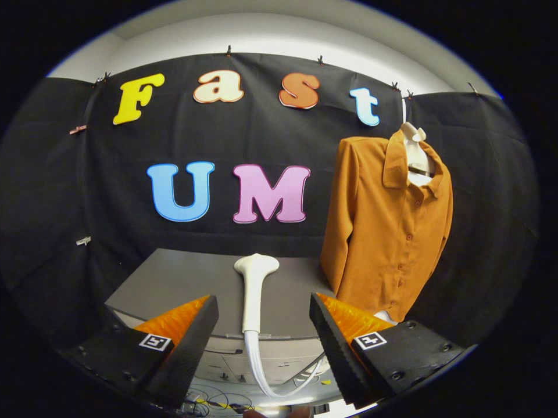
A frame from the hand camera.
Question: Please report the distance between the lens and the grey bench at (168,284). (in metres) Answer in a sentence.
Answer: Seen from the camera, the grey bench at (168,284) lies at a depth of 0.386 metres.

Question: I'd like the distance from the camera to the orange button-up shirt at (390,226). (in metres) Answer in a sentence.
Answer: The camera sees the orange button-up shirt at (390,226) at a depth of 0.400 metres.

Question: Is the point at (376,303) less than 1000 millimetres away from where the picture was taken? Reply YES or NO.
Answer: YES.

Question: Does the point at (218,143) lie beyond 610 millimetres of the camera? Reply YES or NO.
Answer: YES.

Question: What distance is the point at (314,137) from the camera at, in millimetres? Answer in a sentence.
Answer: Relative to the camera, the point at (314,137) sits at a depth of 879 millimetres.

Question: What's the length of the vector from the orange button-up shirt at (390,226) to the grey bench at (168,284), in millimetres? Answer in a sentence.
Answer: Taking depth into account, the orange button-up shirt at (390,226) and the grey bench at (168,284) are 572 millimetres apart.

